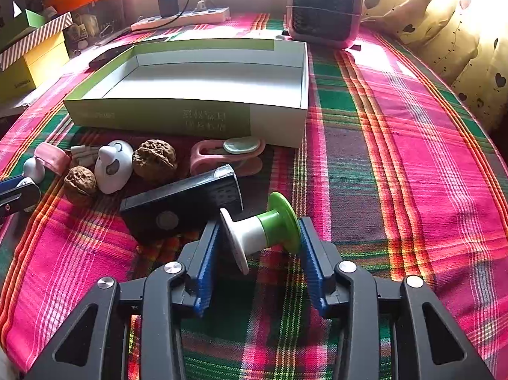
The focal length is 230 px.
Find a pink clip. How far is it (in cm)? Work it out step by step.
Position in the image: (244, 163)
Edge pixels: (190, 158), (258, 158)
Apparent span = 258 - 190 = 68 px
True span ≈ 4.4 cm
Depth = focal length * true span / apparent span = 230 * 4.4 / 68 = 14.9 cm
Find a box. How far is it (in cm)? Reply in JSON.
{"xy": [216, 87], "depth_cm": 23.1}
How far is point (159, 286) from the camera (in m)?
0.065
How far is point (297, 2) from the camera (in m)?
0.289
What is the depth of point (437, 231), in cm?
11.9
